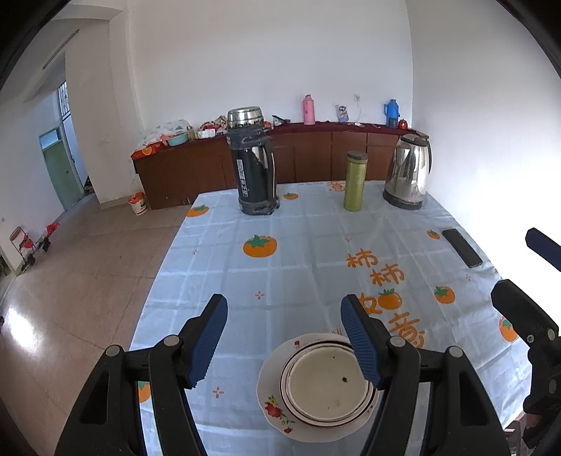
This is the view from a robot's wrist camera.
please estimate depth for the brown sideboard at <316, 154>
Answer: 220.8 centimetres
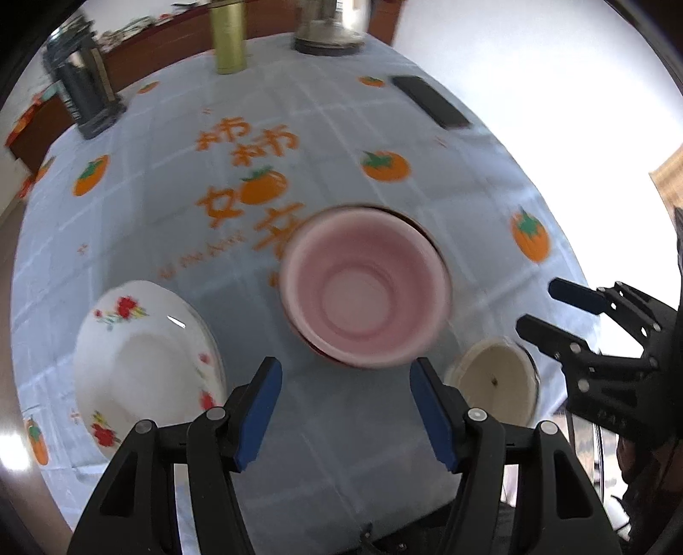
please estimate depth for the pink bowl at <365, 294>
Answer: 23.0 centimetres
